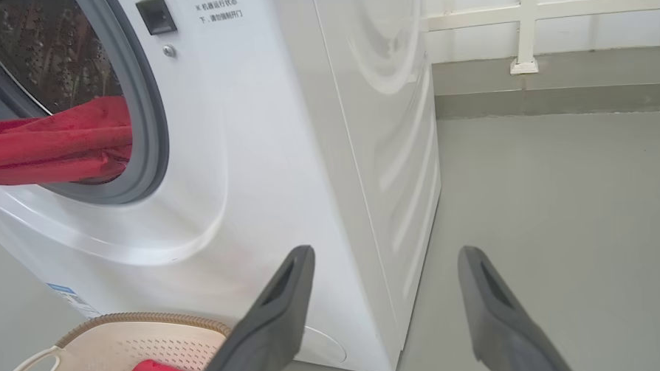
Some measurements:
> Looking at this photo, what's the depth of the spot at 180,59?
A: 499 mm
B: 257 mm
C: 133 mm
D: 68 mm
B
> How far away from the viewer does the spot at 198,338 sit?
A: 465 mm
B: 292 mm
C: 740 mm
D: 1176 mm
A
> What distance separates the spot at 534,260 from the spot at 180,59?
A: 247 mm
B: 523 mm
B
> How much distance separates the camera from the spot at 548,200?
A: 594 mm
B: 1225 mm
A
